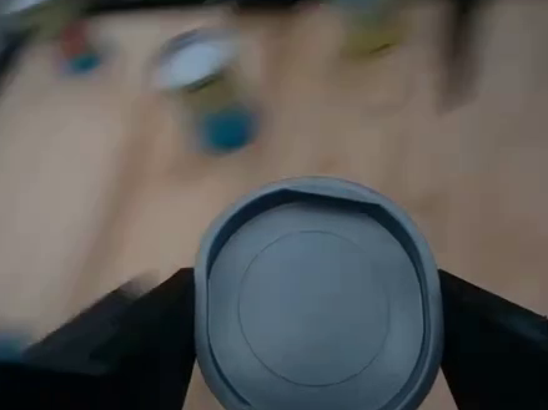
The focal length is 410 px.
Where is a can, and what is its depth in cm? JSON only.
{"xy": [197, 75], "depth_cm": 33.8}
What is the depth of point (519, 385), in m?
0.07
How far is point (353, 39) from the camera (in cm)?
42.7
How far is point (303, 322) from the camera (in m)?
0.10
